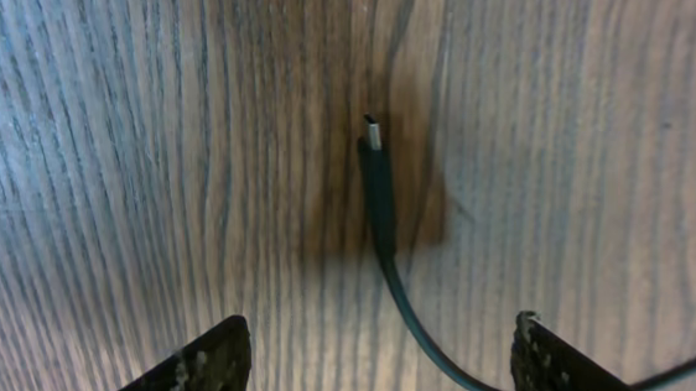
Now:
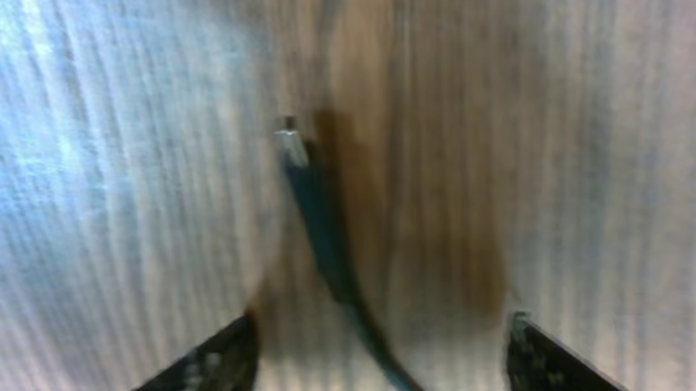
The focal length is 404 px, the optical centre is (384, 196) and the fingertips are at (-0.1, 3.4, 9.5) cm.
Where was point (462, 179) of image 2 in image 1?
[473, 165]
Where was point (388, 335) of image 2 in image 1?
[409, 290]
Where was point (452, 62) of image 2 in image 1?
[474, 83]
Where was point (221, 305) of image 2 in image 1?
[284, 261]
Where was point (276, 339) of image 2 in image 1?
[323, 292]
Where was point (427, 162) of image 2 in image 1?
[451, 156]
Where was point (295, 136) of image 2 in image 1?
[375, 128]
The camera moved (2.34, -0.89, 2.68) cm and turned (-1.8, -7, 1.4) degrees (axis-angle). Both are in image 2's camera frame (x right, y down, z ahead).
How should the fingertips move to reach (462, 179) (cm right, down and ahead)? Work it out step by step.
Match in image 1: (473, 165)
Lens distortion: small
Corrected for the turn = (473, 165) rotated by (1.8, 7, -1.4) degrees = (526, 148)
Shift in x = 526 − 462 = 64 px
Pixels from centre = 526 − 384 = 142 px
Depth = (focal length × move right − pixels from centre × move ahead) / shift = (404 × 2.34 − 142 × 2.68) / 64 = (945.36 − 380.56) / 64 = 564.8 / 64 = 8.8 cm
Right of the camera = (x − centre x) × depth / focal length = (462 − 384) × 8.8 / 404 = 1.7 cm
Down from the camera = (y − centre y) × depth / focal length = (179 − 196) × 8.8 / 404 = -0.4 cm
Offset = (right, down, depth) − fingertips = (1.7, -0.4, 8.8) − (-0.1, 3.4, 9.5) = (1.8, -3.8, -0.7) cm
Would the fingertips close on that exact spot? no
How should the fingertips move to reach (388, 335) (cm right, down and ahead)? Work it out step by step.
Match in image 1: (409, 290)
Lens distortion: small
Corrected for the turn = (409, 290) rotated by (1.8, 7, -1.4) degrees = (461, 277)
Shift in x = 461 − 388 = 73 px
Pixels from centre = 461 − 384 = 77 px
Depth = (focal length × move right − pixels from centre × move ahead) / shift = (404 × 2.34 − 77 × 2.68) / 73 = (945.36 − 206.36) / 73 = 739 / 73 = 10.1 cm
Right of the camera = (x − centre x) × depth / focal length = (388 − 384) × 10.1 / 404 = 0.1 cm
Down from the camera = (y − centre y) × depth / focal length = (335 − 196) × 10.1 / 404 = 3.5 cm
Offset = (right, down, depth) − fingertips = (0.1, 3.5, 10.1) − (-0.1, 3.4, 9.5) = (0.2, 0.1, 0.6) cm
Would the fingertips close on that exact spot? yes
